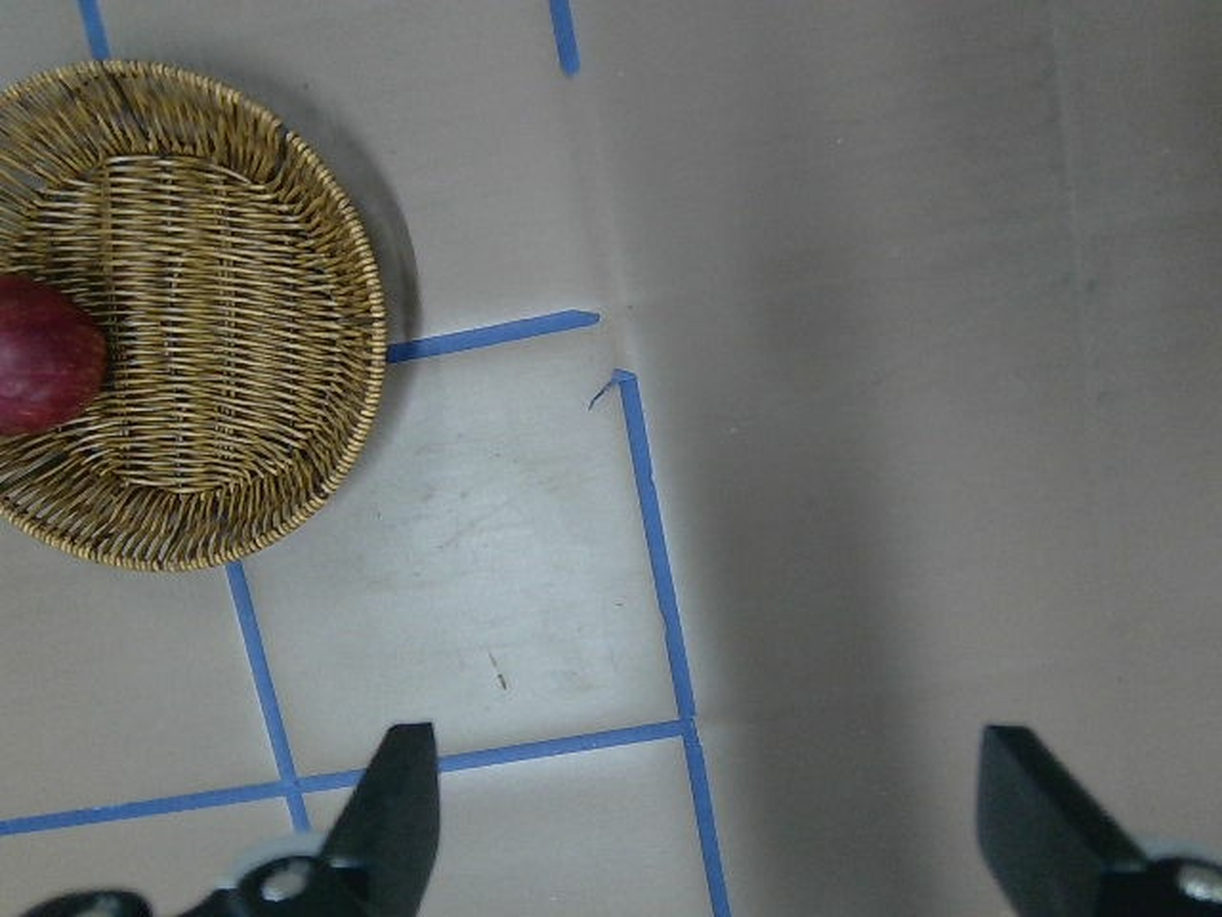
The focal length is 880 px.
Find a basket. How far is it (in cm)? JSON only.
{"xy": [163, 199], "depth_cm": 45.2}
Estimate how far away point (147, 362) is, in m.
0.466
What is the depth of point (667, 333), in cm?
46.2
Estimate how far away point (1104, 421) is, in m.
0.462
